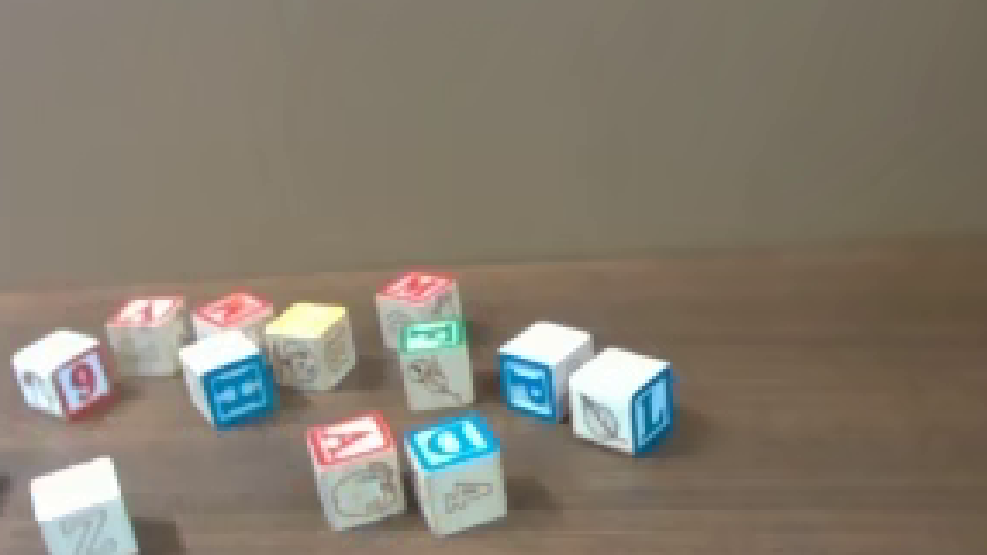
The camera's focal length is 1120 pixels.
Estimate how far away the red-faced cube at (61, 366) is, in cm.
52.8
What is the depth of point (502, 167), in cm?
62.7
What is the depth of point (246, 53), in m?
0.608
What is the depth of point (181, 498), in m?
0.462
